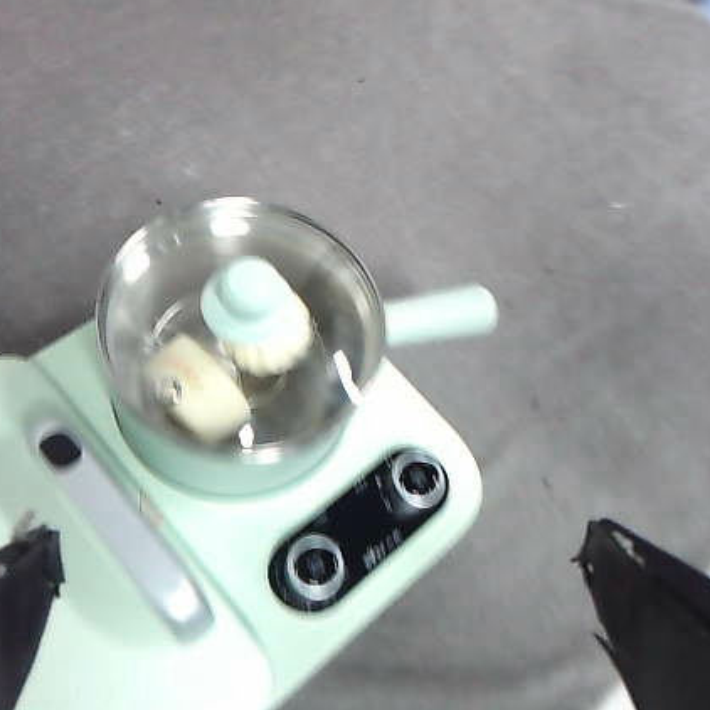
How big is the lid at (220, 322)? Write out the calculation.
Real span ~ 15.3 cm
Endpoints: (103, 290), (375, 366)
Span in the image = sqrt((375 - 103)**2 + (366 - 290)**2) = 282 px
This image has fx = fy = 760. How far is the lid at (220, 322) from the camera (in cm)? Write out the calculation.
Depth = focal length * real span / span in the image = 760 * 15.3 / 282 = 41.2 cm
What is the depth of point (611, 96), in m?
0.744
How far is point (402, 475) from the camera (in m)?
0.472
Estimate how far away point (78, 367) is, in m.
0.482
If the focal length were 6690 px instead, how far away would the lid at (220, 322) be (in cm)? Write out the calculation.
Depth = focal length * real span / span in the image = 6690 * 15.3 / 282 = 363.0 cm
